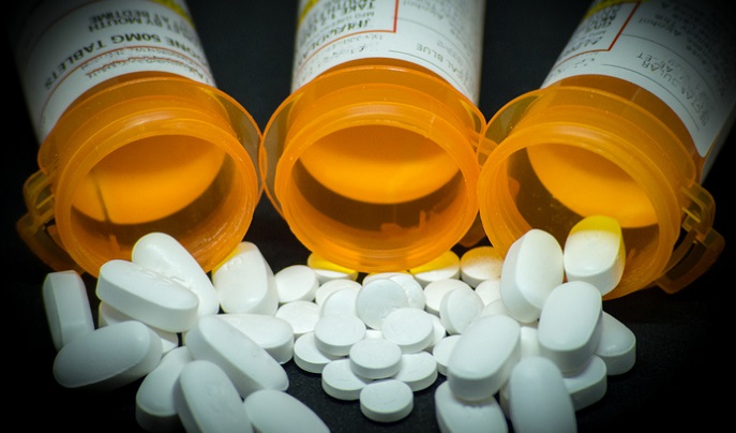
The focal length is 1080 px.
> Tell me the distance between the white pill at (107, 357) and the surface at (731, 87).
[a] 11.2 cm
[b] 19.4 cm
[a]
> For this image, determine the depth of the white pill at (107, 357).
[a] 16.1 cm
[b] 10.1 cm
[a]
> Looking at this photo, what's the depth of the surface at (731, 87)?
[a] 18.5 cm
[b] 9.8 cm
[a]
